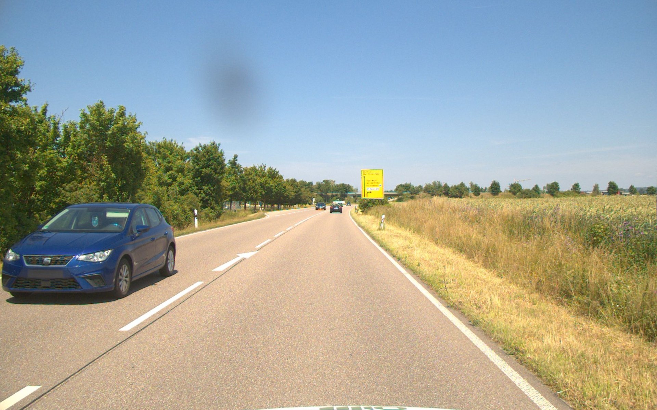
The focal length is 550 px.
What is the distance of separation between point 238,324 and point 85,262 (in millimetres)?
3759

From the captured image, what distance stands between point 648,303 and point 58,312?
8.01m

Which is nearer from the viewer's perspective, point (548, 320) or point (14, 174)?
point (548, 320)

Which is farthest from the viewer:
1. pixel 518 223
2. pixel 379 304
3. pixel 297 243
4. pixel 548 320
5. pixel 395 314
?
pixel 297 243

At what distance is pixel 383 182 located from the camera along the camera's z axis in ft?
226

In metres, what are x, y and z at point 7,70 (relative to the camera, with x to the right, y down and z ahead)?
(-8.77, -3.36, 14.82)

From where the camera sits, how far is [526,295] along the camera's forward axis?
33.0 ft

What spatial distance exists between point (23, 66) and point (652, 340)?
52.9 ft

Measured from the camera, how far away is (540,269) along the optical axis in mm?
11338

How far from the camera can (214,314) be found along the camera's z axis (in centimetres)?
755

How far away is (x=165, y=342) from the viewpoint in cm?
600

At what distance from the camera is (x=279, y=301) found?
8.57 m

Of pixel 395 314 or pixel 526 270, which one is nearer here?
pixel 395 314

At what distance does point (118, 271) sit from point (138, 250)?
0.50 metres

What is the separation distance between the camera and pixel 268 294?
9152mm

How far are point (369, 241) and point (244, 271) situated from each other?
10843mm

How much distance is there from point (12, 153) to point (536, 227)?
50.9 feet

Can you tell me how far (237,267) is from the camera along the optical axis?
12.9 meters

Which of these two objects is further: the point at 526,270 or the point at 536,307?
the point at 526,270

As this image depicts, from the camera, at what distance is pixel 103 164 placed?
73.6 ft

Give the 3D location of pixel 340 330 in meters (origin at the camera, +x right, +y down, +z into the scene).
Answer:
(0.09, 1.48, 6.65)

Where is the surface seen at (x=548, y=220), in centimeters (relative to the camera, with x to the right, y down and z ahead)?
(616, 51, 1583)

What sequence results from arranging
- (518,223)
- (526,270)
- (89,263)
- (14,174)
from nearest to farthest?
(89,263) < (526,270) < (14,174) < (518,223)
